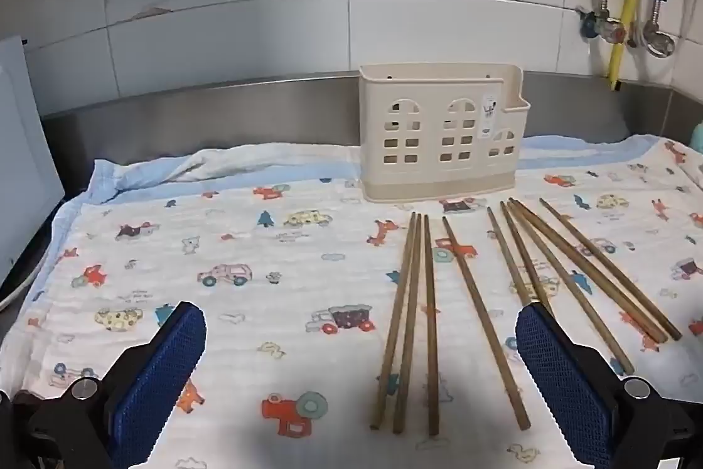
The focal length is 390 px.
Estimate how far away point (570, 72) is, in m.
0.547
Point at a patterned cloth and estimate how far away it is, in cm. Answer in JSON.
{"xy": [231, 243], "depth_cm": 37.5}
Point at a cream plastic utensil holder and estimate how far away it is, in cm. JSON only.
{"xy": [442, 134], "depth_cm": 39.8}
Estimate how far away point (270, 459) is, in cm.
19.4
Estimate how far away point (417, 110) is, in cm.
38.1
